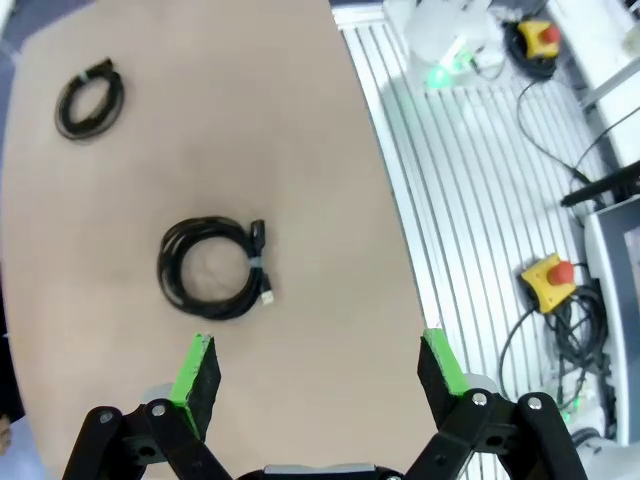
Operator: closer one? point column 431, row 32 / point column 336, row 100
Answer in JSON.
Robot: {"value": "point column 336, row 100"}
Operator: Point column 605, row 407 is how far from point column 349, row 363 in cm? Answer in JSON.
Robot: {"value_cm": 62.2}
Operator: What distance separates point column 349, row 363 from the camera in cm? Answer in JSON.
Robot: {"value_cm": 41.5}
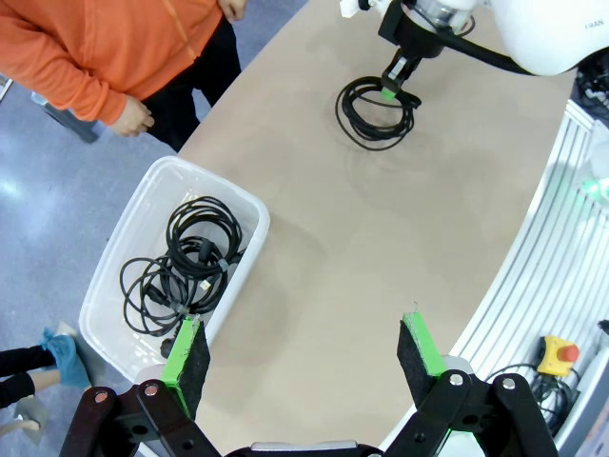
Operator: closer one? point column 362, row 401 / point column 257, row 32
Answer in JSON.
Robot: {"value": "point column 362, row 401"}
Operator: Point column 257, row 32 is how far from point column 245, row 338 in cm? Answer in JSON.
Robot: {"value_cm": 172.0}
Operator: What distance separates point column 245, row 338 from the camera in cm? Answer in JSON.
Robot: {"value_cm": 55.1}
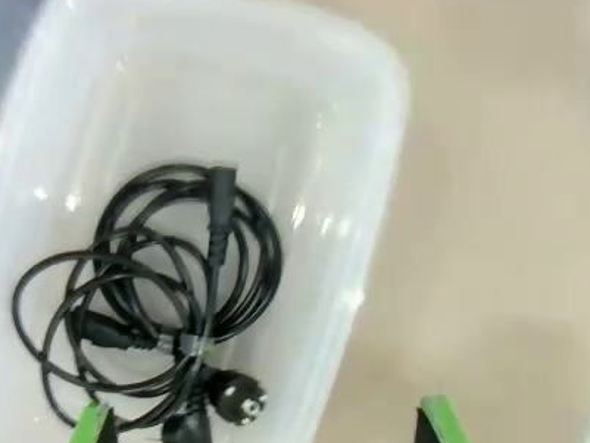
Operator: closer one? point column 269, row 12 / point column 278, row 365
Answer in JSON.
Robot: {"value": "point column 269, row 12"}
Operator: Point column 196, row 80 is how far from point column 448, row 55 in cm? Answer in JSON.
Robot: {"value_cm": 20.6}
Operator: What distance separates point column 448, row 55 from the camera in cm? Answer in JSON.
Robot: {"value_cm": 42.1}
